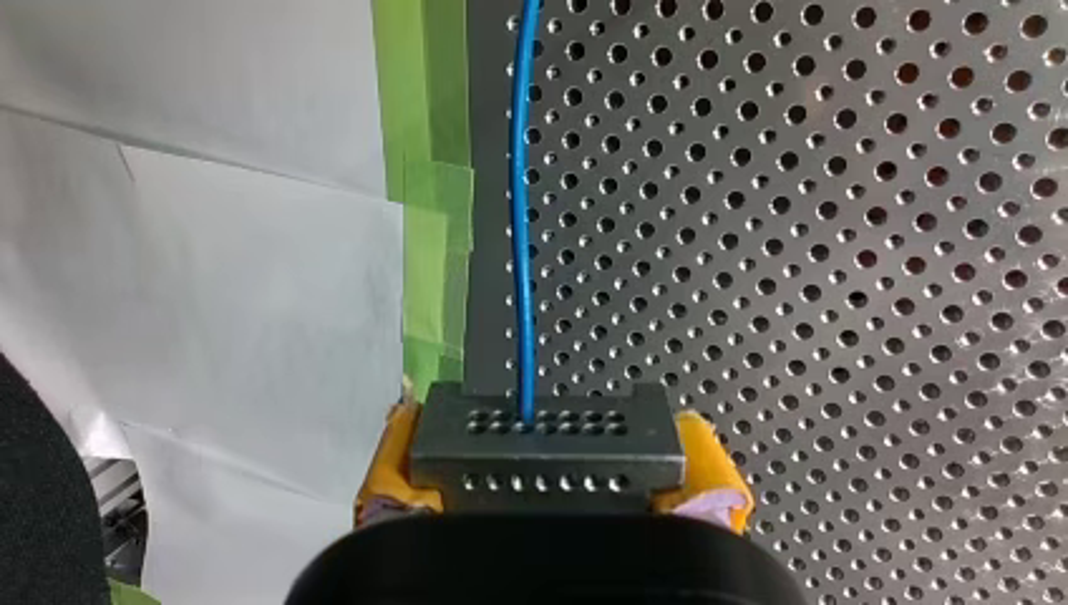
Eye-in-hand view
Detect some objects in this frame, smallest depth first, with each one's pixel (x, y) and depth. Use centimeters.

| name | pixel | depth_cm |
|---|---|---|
| perforated metal sheet | [835, 233] | 34.3 |
| green tape | [419, 44] | 37.4 |
| white paper sheet | [283, 86] | 41.4 |
| white paper sheet | [240, 328] | 51.2 |

